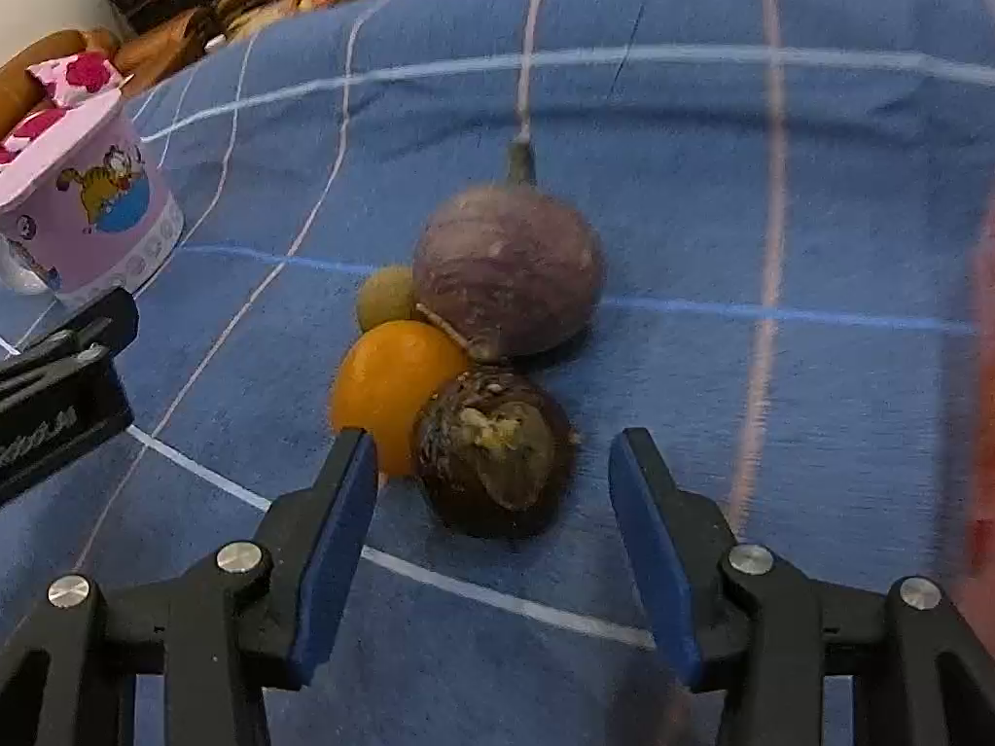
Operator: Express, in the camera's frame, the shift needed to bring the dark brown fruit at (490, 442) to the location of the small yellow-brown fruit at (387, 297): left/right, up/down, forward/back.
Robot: 3.0 cm to the left, 2.8 cm up, 5.3 cm forward
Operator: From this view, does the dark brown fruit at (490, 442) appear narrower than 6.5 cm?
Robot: Yes
